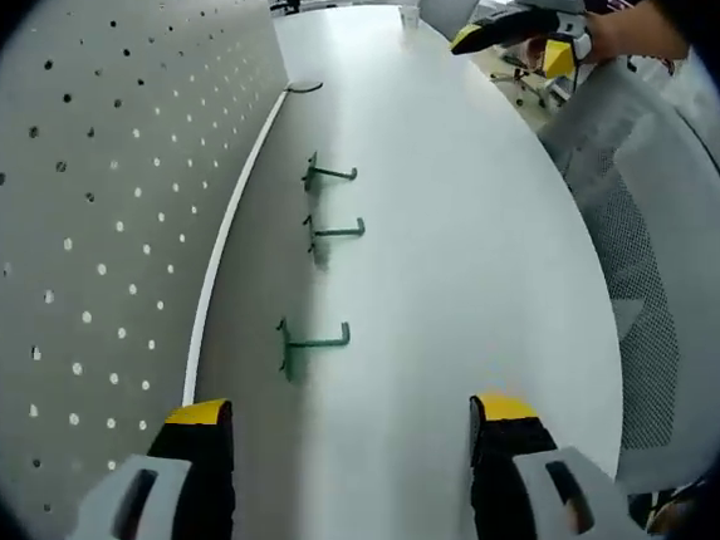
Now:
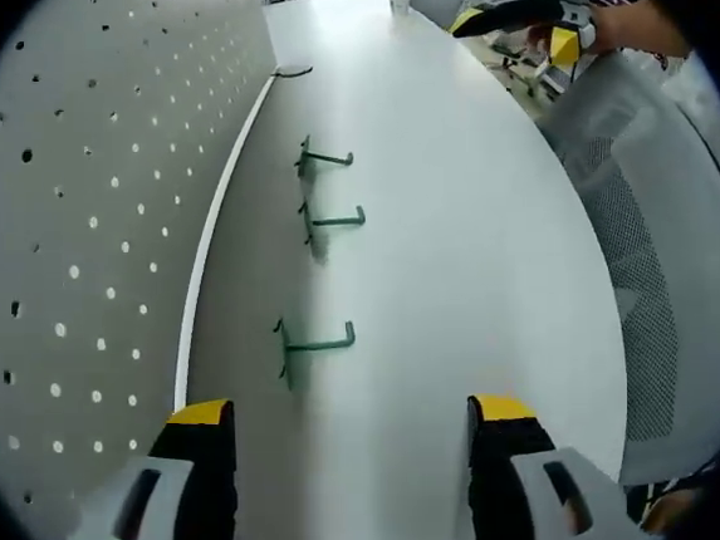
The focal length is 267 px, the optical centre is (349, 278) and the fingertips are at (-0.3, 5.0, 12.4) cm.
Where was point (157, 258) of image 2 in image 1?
[174, 261]
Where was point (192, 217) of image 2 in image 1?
[207, 227]
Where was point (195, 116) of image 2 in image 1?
[210, 132]
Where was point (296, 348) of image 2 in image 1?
[296, 345]
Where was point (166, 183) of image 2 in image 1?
[184, 195]
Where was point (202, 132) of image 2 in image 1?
[217, 148]
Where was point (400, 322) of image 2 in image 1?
[394, 324]
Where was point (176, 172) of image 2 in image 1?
[193, 185]
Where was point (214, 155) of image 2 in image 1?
[227, 170]
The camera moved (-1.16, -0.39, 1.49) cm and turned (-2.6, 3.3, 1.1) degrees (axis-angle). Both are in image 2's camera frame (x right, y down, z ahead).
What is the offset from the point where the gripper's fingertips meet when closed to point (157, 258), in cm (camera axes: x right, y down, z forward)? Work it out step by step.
In image 1: (174, 261)
Lens distortion: too large to triangulate
Depth by eye ≈ 13.0 cm
Right of the camera ≈ -11.6 cm
Down from the camera ≈ -1.2 cm
From the fingertips = (right, down, depth) - fingertips = (-11.6, -1.2, 13.0) - (-0.3, 5.0, 12.4) = (-11.3, -6.2, 0.6) cm
Would the fingertips close on that exact spot? no
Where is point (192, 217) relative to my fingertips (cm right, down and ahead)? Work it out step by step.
In image 1: (207, 227)
Lens distortion: too large to triangulate
Depth by eye ≈ 16.7 cm
Right of the camera ≈ -11.4 cm
Down from the camera ≈ -4.4 cm
From the fingertips = (right, down, depth) - fingertips = (-11.4, -4.4, 16.7) - (-0.3, 5.0, 12.4) = (-11.1, -9.4, 4.3) cm
Would the fingertips close on that exact spot? no
